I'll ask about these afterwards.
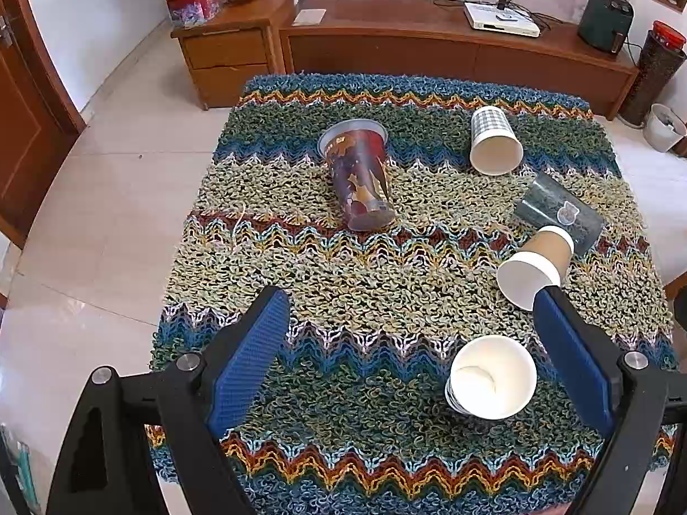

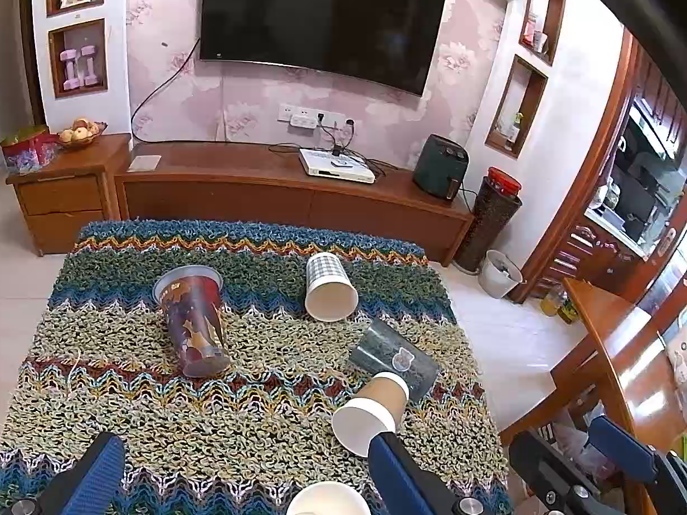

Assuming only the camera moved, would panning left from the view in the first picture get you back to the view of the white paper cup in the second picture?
no

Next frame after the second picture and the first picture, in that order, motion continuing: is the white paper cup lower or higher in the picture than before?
higher

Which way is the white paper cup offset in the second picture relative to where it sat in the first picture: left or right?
left

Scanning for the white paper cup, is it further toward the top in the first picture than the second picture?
yes

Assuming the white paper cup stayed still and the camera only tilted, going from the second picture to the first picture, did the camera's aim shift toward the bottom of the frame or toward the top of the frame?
toward the bottom of the frame

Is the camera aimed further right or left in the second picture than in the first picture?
right

